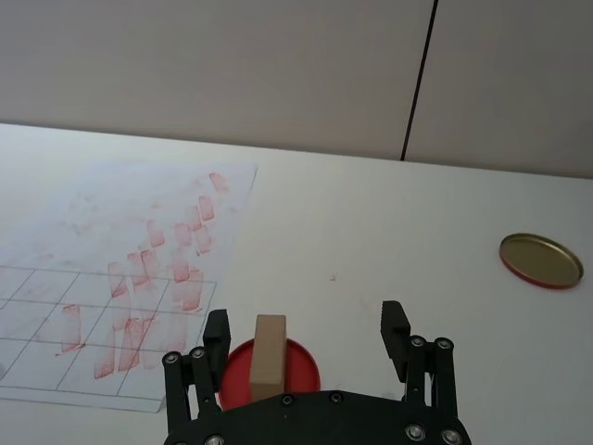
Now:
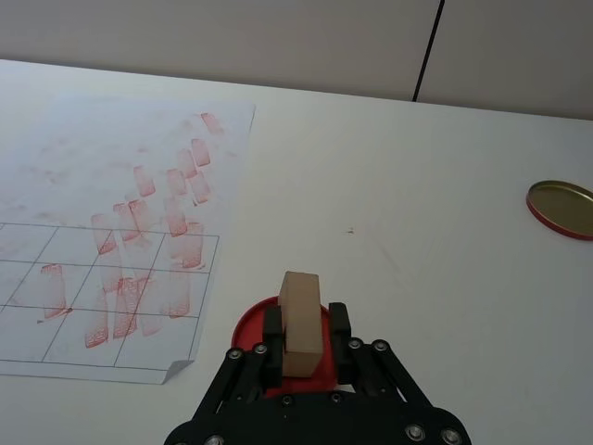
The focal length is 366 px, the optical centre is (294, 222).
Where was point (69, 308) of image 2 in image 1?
[83, 343]
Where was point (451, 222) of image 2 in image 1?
[427, 272]
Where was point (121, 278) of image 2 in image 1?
[129, 318]
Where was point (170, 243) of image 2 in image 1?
[174, 288]
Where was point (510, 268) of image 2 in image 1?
[480, 315]
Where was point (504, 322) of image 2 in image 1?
[469, 364]
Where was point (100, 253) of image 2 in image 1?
[113, 296]
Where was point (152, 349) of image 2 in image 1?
[150, 381]
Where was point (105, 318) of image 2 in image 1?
[112, 353]
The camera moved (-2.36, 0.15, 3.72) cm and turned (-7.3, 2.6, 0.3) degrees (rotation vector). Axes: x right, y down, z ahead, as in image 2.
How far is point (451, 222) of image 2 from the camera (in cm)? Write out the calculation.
In image 1: (427, 272)
Lens distortion: small
Without the rotation = (427, 272) rotated by (7.3, -2.6, -0.3) degrees = (408, 224)
Parallax in x = 408 - 451 = -43 px
Pixels from centre = 408 - 294 = 114 px
Depth = (focal length × move right - pixels from centre × move ahead) / parallax = (366 × (-2.36) - 114 × 3.72) / (-43) = (-863.76 - 424.08) / (-43) = -1287.84 / (-43) = 29.9 cm
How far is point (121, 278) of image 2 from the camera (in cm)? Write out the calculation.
In image 1: (129, 318)
Lens distortion: small
Without the rotation = (129, 318) rotated by (7.3, -2.6, -0.3) degrees = (113, 272)
Parallax in x = 113 - 121 = -8 px, too small to triangulate
Depth ≈ 23.9 cm
